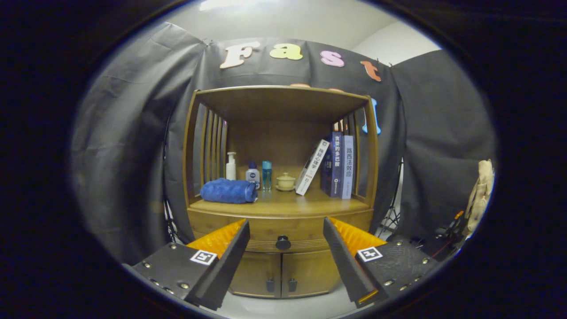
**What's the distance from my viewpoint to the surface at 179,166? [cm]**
61.8 centimeters.

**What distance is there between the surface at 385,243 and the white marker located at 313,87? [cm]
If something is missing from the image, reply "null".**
null

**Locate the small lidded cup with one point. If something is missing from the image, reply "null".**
285,181

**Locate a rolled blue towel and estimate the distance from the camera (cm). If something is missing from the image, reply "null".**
228,191, 39.3 centimeters

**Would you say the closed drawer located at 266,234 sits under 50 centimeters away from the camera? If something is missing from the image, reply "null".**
Yes.

